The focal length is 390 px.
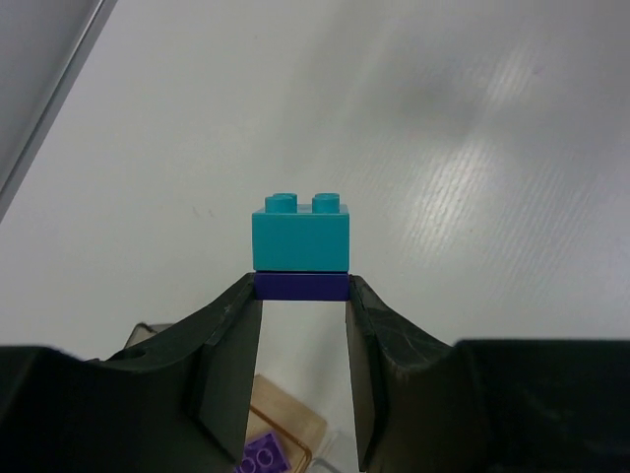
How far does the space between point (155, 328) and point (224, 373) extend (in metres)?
0.230

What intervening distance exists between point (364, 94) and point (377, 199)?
96 millimetres

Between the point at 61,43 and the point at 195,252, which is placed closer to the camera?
the point at 195,252

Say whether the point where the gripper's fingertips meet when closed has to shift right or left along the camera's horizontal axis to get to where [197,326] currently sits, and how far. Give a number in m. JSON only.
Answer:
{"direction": "left", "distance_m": 0.023}

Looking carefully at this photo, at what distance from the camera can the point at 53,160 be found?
1.368 feet

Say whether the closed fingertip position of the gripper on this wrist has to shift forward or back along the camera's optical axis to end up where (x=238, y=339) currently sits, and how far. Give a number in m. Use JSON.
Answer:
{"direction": "back", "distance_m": 0.042}

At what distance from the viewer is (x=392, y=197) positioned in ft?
1.048

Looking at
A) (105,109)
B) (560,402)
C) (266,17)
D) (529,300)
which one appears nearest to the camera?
(560,402)

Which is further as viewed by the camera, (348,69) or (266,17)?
(266,17)

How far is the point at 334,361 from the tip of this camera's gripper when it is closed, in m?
0.184

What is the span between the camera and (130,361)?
69 millimetres

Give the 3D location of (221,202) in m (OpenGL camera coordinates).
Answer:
(-0.089, 0.036, -0.359)

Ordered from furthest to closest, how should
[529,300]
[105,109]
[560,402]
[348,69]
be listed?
[105,109]
[348,69]
[529,300]
[560,402]

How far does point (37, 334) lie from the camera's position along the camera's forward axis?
393mm

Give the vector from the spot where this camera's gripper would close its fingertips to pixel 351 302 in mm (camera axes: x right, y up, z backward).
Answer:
(16, -2, 33)

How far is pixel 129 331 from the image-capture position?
36.6cm

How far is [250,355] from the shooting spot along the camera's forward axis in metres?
0.125

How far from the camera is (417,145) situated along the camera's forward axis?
319 millimetres

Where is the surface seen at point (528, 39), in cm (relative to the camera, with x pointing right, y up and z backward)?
(17.0, 16.3, -30.8)

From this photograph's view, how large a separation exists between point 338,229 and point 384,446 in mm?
67

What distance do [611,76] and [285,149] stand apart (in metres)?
0.263

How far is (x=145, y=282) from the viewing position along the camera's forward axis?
0.369 meters

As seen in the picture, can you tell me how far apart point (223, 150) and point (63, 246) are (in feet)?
0.666

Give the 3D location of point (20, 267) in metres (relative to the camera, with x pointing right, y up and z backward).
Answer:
(-0.321, -0.028, -0.410)

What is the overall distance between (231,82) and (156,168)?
0.373ft

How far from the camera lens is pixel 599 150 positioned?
0.933 ft

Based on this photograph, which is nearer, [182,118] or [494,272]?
[494,272]
